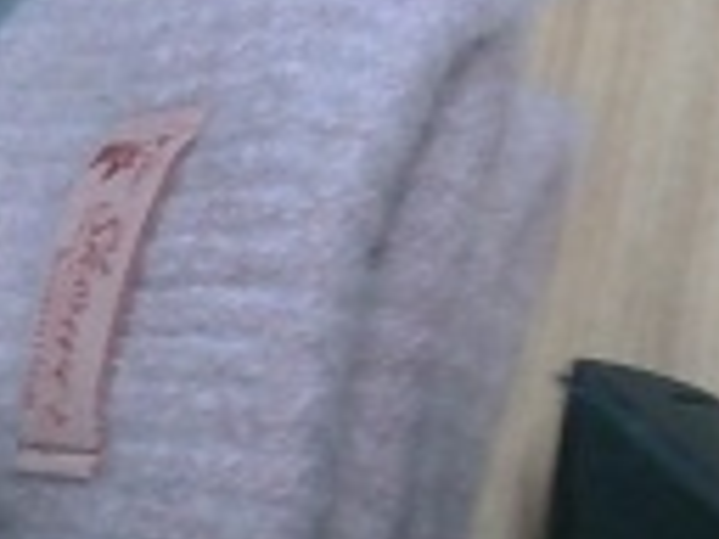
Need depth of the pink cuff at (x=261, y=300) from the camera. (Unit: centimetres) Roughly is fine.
9 cm.
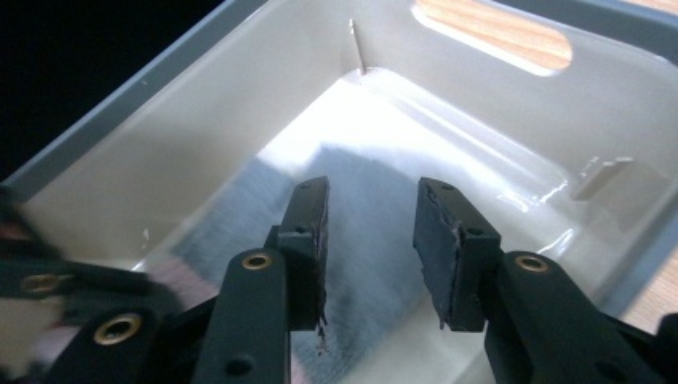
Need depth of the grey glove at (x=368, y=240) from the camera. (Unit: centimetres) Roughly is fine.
19 cm.
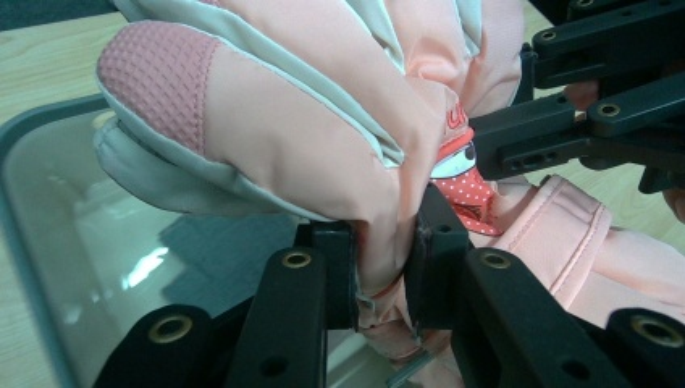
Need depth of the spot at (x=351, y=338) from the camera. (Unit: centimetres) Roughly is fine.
28 cm.
